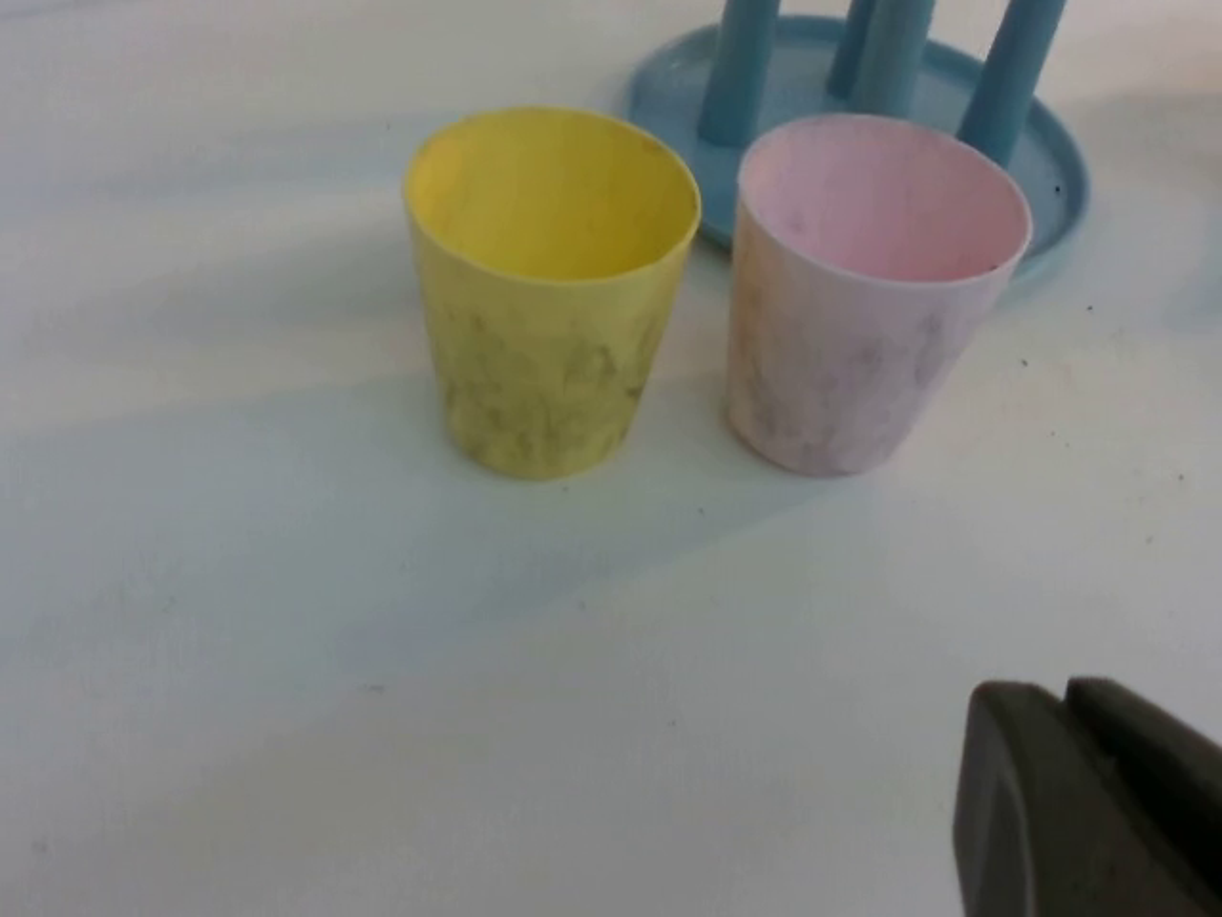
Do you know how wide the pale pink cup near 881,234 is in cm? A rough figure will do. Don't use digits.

seven centimetres

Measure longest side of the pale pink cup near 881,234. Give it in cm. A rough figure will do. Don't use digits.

ten centimetres

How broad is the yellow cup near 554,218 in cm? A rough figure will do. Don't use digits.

seven centimetres

